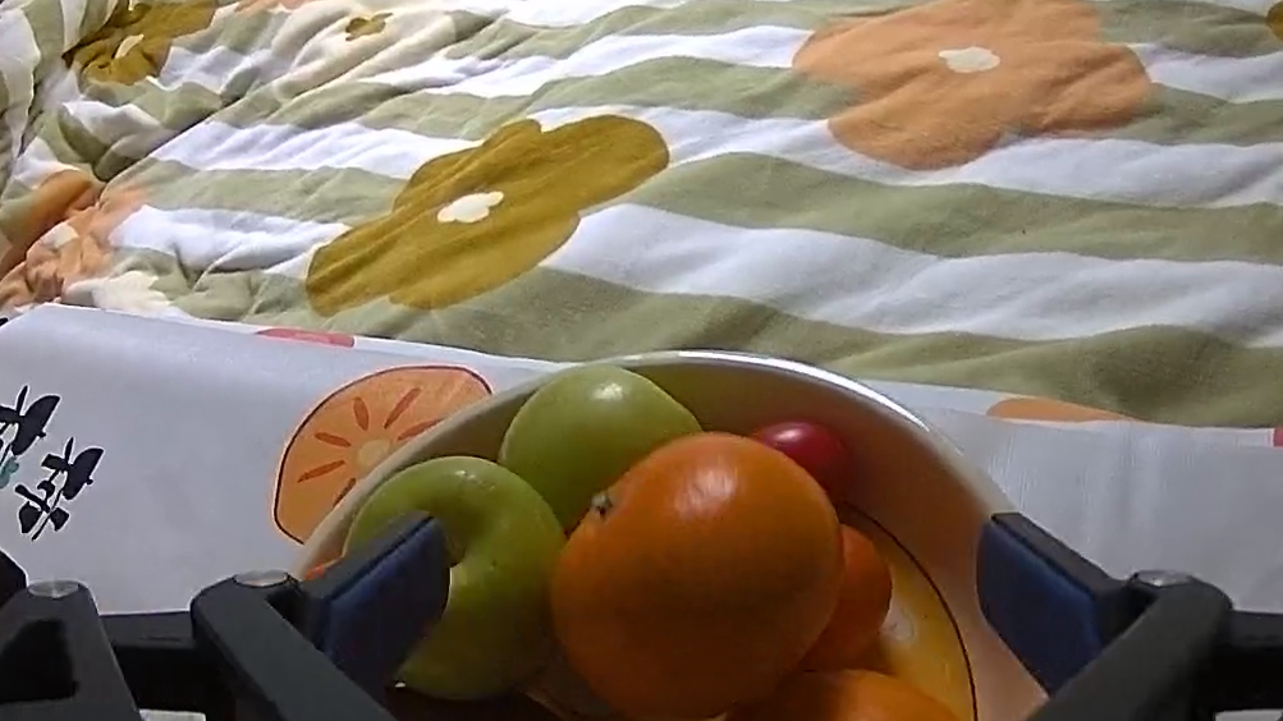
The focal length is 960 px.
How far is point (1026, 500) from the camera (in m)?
0.244
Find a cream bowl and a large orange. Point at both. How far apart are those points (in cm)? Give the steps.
Cream bowl: pixel (821, 385), depth ≈ 24.4 cm
Large orange: pixel (700, 577), depth ≈ 16.0 cm
Difference across the image ≈ 4.0 cm
Depth difference = 24.4 - 16.0 = 8.4 cm
Distance = √(difference across the image² + depth difference²) = √(4.0² + 8.4²) = 9.3 cm
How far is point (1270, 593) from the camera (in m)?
0.201
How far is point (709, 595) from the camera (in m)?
0.159
